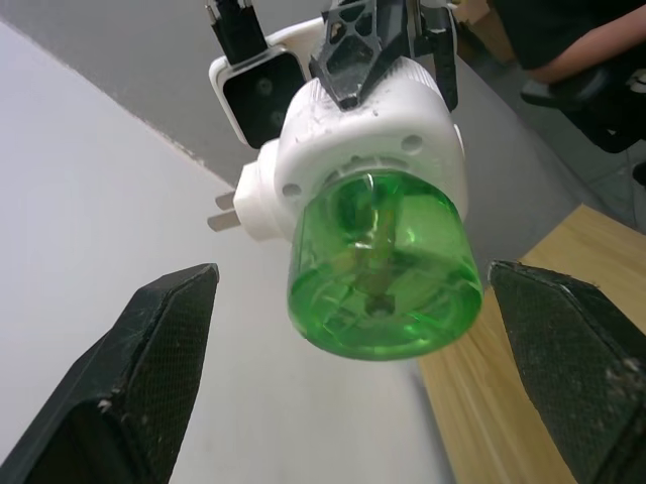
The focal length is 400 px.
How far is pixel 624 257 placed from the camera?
1.292 ft

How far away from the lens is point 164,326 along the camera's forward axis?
7.0cm

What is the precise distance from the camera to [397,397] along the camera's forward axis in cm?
46.5

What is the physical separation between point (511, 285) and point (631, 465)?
0.136ft

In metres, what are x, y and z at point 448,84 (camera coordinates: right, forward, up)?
(0.056, 0.176, 0.071)

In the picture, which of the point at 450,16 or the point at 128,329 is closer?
the point at 128,329

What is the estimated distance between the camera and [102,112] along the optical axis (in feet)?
1.820

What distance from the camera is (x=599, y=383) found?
0.065 meters

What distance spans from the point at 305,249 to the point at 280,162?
2.7cm

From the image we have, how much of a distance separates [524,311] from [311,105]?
76 millimetres

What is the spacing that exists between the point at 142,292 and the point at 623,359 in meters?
0.085

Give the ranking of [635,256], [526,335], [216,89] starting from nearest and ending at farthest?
[526,335]
[216,89]
[635,256]

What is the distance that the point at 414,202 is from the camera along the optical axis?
97mm

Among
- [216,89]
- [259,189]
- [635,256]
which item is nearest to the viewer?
[259,189]

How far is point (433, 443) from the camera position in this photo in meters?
0.435

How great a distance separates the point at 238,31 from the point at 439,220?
141 mm

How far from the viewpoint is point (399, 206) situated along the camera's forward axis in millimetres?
95

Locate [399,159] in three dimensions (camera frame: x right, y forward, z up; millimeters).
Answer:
(20, 104, 22)

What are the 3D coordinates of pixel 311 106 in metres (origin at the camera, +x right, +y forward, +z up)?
(-0.003, 0.111, 0.038)

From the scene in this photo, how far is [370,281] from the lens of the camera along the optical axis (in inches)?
3.57

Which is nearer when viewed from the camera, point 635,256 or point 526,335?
point 526,335

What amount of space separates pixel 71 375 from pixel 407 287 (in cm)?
6.7

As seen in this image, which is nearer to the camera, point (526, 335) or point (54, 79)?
point (526, 335)
